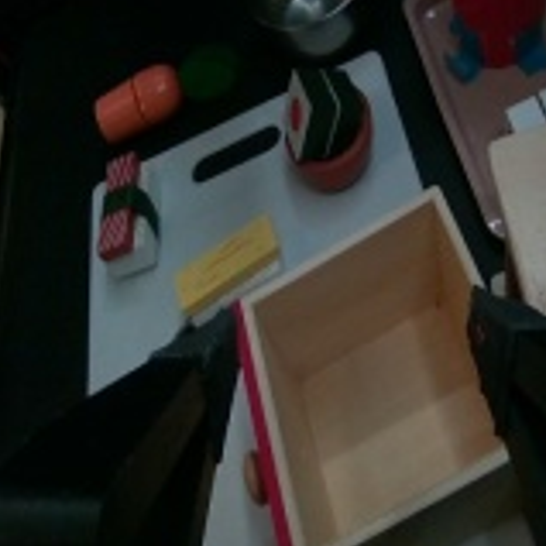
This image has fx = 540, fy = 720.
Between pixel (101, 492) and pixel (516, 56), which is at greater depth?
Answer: pixel (516, 56)
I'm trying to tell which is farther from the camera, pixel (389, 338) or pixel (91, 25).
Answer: pixel (91, 25)
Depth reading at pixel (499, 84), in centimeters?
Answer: approx. 38.6cm
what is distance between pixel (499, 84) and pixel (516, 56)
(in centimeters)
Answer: approx. 1.9cm
